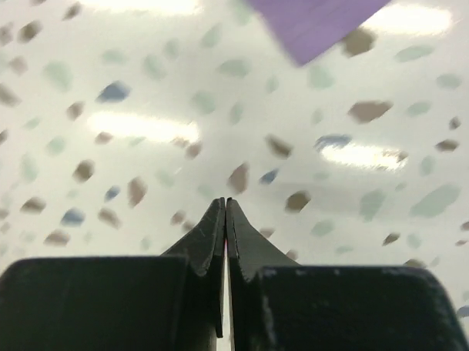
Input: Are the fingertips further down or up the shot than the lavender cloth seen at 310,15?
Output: In the shot, the fingertips appear further down.
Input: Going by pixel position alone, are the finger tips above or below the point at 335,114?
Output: The finger tips appear below the point at 335,114 in the photo.
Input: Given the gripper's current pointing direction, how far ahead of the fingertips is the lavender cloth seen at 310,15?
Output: The fingertips would draw even with the lavender cloth seen at 310,15 after a forward move of 78 mm.
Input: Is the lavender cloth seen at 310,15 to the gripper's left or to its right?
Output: The lateral correction needed for the lavender cloth seen at 310,15 is to the right.
